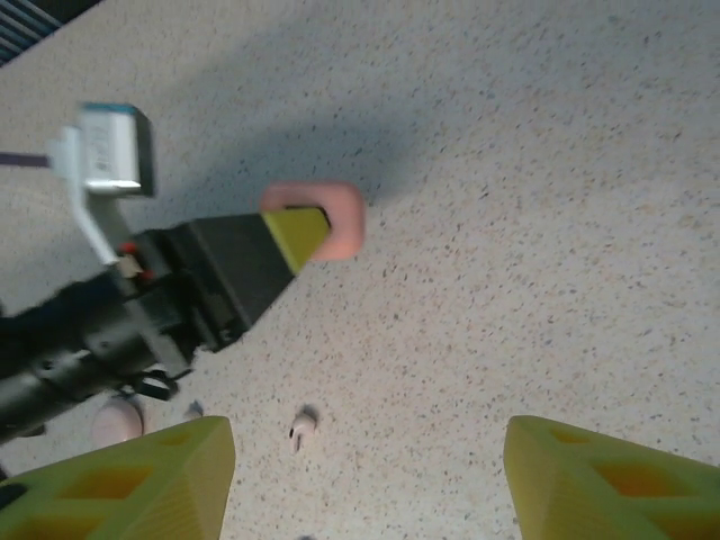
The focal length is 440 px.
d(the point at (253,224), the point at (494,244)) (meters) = 0.159
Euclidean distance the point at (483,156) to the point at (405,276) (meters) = 0.096
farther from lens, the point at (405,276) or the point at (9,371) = point at (405,276)
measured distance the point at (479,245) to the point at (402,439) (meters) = 0.139
